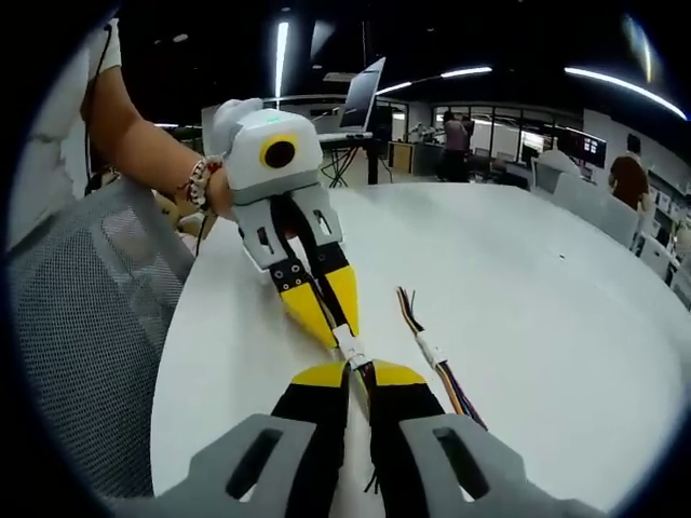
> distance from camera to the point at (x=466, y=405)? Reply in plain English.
It's roughly 0.4 ft from the lens.
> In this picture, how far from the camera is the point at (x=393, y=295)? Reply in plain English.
Approximately 0.7 ft.
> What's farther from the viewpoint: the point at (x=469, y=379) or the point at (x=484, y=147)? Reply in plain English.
That's the point at (x=484, y=147).
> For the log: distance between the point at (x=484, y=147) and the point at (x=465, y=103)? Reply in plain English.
About 4.4 ft.
